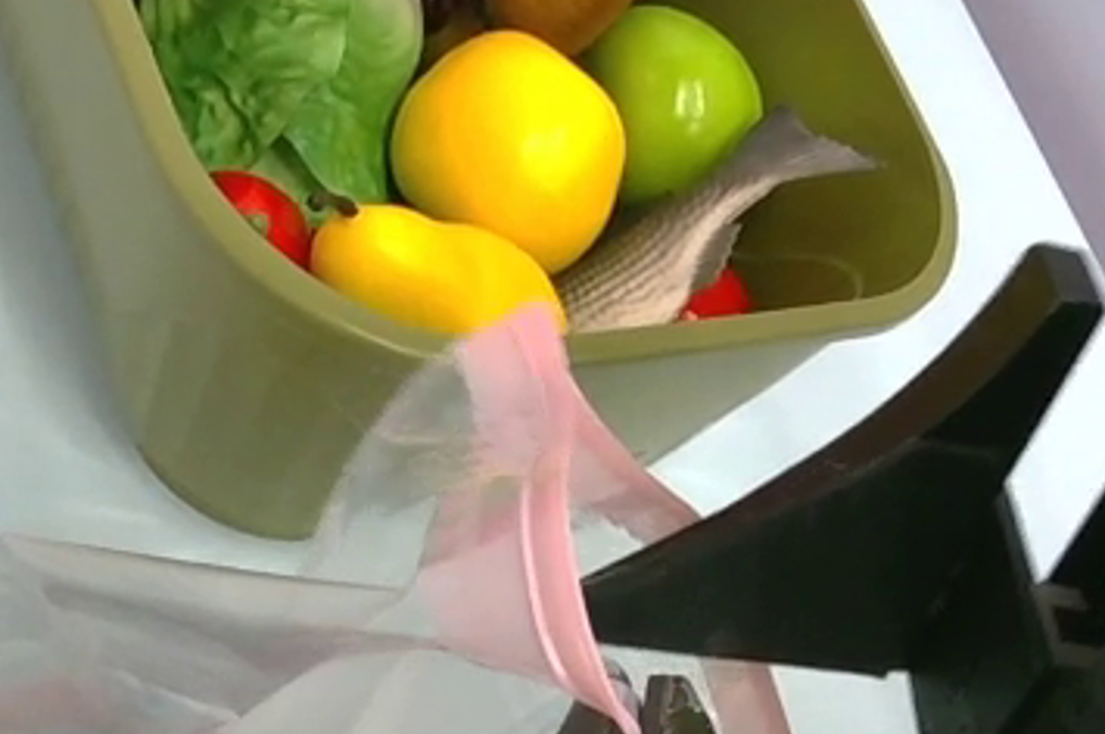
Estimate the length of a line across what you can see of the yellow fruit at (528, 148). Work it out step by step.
Real size ≈ 7.4 cm
Edges: (410, 92), (618, 191)
Size in pixels = √((618 - 410)² + (191 - 92)²) = 230 px
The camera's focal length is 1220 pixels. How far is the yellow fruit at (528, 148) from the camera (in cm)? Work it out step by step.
Depth = focal length · real size / size in pixels = 1220 · 7.4 / 230 = 39.3 cm
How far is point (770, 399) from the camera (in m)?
0.572
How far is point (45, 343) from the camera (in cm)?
40.7
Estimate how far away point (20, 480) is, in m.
0.386
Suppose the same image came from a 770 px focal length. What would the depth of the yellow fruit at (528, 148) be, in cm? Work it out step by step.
Depth = focal length · real size / size in pixels = 770 · 7.4 / 230 = 24.8 cm
